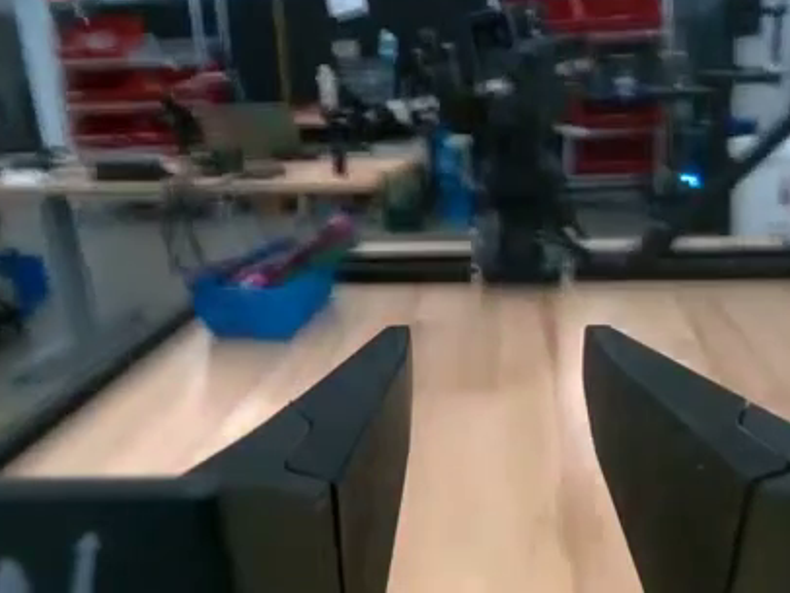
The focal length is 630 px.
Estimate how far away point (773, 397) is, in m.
0.48
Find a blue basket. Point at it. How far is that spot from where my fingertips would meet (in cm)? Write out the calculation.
Where the fingertips would meet: pixel (503, 358), depth ≈ 11.0 cm
Blue basket: pixel (265, 313), depth ≈ 63.0 cm
Forward = object depth - fingertip depth = 63.0 - 11.0 = 52.0 cm
Right of the fingertips ≈ -18.9 cm
Down from the fingertips ≈ 4.6 cm
Straight-line distance = √(forward² + right² + down²) = √(52.0² + (-18.9)² + 4.6²) = 55.5 cm
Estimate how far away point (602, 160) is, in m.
3.94
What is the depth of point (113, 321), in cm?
291.3
